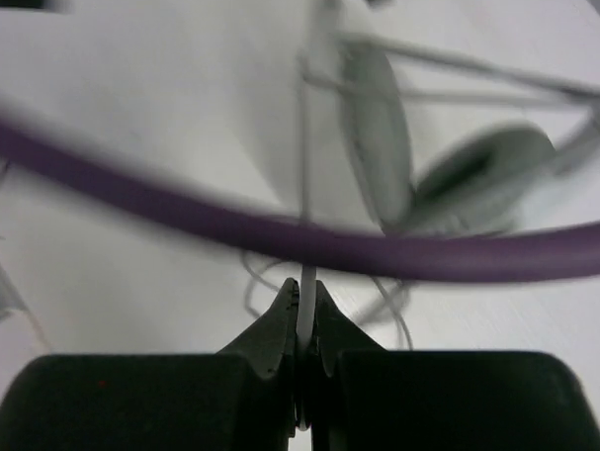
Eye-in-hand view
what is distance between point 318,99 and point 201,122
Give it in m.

~0.124 meters.

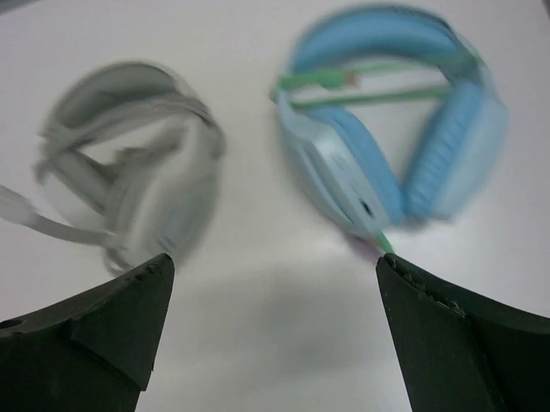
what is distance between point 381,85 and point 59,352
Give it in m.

~0.346 meters.

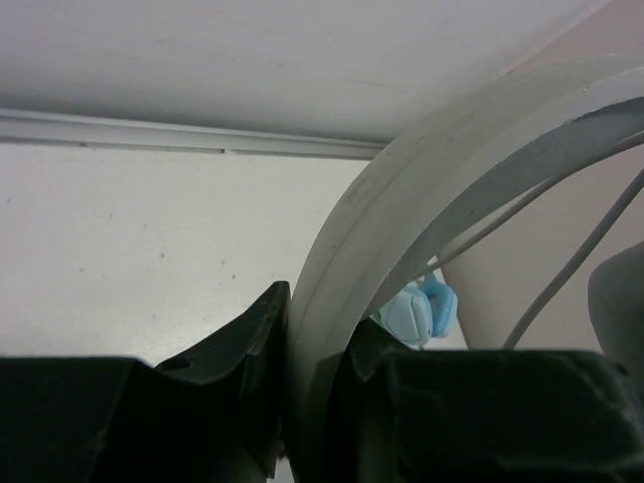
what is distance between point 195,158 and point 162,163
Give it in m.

~0.055 meters.

